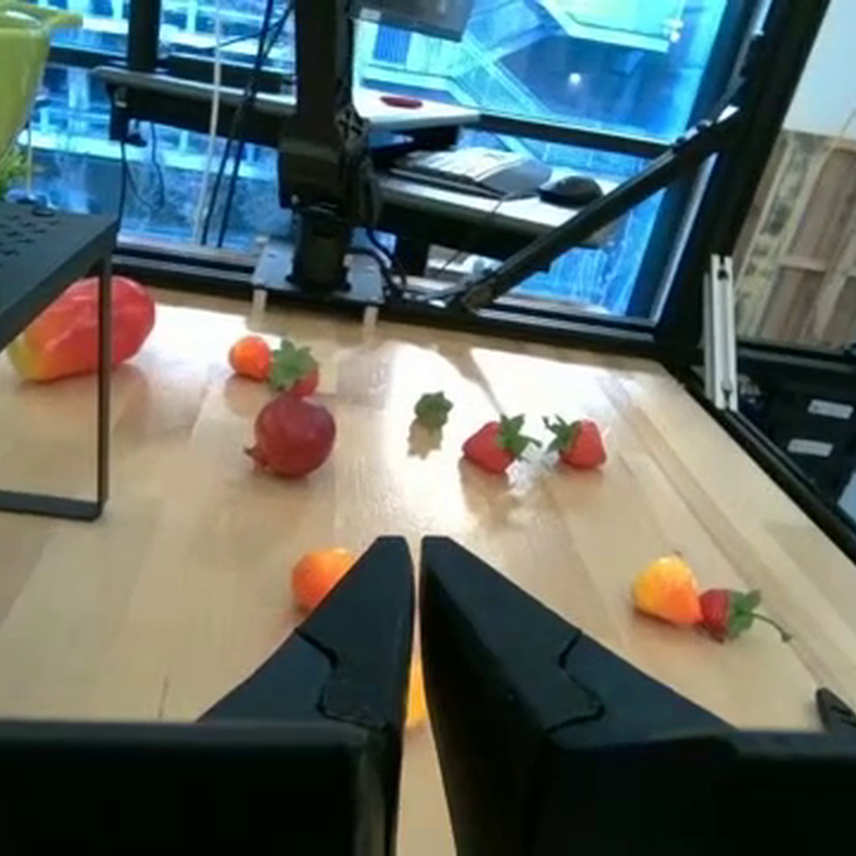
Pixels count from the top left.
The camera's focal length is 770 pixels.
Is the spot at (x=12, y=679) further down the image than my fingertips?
yes
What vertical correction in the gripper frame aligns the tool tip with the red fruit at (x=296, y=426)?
down: 9.2cm
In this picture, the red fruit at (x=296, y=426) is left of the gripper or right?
left
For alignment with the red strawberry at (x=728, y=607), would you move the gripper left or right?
right
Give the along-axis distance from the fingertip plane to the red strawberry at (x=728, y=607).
23.5cm
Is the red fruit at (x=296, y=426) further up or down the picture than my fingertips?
up
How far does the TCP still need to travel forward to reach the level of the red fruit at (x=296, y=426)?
32.6cm
